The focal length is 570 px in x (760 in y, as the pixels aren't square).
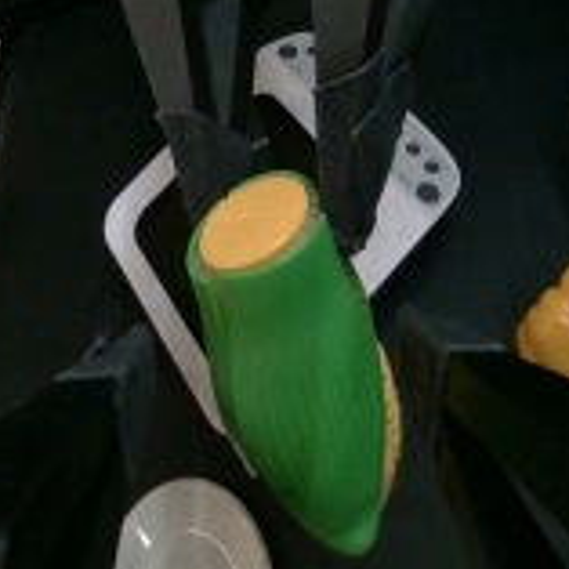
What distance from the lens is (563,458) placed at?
3.31 inches

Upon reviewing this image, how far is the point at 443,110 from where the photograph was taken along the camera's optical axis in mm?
371

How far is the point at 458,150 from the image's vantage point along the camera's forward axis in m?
0.358

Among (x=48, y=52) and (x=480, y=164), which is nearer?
(x=480, y=164)

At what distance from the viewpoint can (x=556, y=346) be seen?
26.2 centimetres

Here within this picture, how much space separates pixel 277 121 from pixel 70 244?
0.168 meters

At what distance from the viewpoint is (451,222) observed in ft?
1.111

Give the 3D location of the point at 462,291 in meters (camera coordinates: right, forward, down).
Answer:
(0.098, 0.321, 0.003)

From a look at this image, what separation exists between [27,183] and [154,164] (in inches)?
5.39

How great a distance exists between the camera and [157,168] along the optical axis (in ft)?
1.231

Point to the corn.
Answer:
[298,353]

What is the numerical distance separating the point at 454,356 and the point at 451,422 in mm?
14

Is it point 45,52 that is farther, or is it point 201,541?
point 45,52

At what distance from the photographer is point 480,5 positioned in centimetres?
39.9

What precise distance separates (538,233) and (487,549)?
24.6 centimetres

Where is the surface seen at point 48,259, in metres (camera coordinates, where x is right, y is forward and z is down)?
(-0.174, 0.409, -0.014)

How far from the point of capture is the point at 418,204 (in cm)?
31.7

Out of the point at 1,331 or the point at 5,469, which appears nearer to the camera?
the point at 5,469
